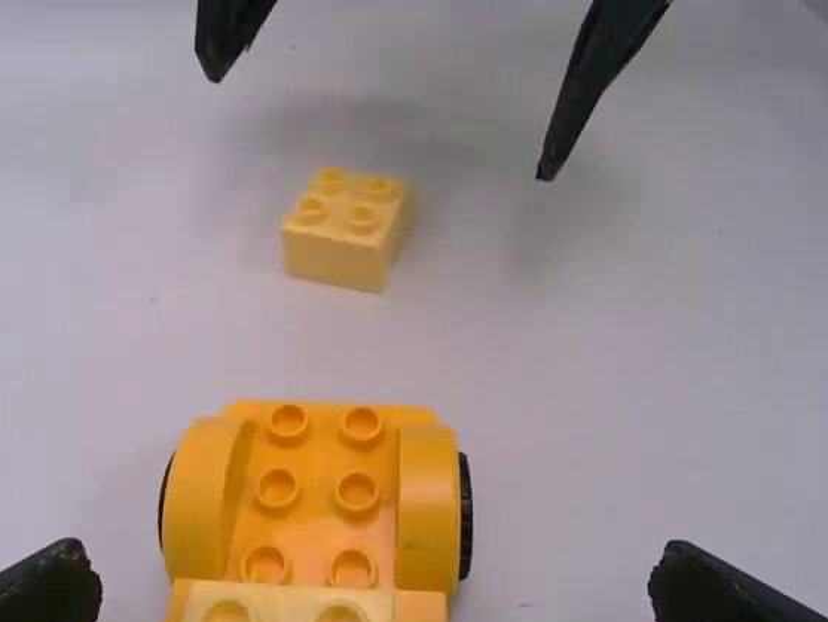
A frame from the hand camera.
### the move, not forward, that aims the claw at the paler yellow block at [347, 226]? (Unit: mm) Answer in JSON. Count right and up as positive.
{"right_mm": -7, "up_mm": 33}

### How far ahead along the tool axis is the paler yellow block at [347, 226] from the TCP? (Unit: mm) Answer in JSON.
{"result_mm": 103}

